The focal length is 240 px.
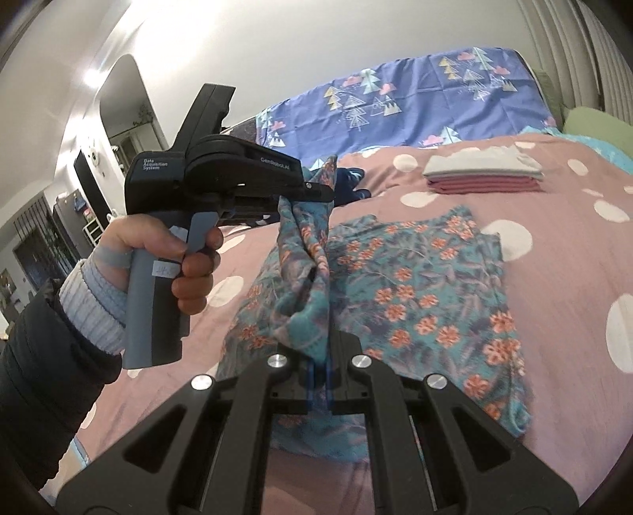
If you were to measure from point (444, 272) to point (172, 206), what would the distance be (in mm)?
234

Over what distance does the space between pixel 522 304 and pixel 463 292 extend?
0.06 meters

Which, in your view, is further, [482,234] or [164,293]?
[482,234]

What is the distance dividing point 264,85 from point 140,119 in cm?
331.4

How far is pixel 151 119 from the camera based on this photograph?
2.90 meters

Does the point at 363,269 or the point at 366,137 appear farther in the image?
the point at 366,137

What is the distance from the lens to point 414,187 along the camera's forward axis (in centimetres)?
41.4

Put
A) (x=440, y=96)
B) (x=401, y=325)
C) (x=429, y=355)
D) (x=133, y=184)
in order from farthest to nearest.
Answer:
(x=440, y=96), (x=401, y=325), (x=429, y=355), (x=133, y=184)

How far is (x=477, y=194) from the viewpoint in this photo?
1.026 ft

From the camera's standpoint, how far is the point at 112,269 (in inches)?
4.64

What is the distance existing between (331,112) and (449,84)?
0.58 metres

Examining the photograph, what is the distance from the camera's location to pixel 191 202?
0.462 ft

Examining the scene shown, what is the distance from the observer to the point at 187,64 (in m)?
1.22

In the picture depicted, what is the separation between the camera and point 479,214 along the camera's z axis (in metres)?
0.27

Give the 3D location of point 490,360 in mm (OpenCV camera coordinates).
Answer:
(123, 77, 128)

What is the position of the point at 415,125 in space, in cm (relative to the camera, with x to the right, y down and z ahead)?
(41.8, -54.0, 88.4)

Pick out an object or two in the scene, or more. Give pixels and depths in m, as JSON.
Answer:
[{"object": "garment", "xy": [427, 285], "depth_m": 0.213}]

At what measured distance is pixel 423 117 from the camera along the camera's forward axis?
862mm
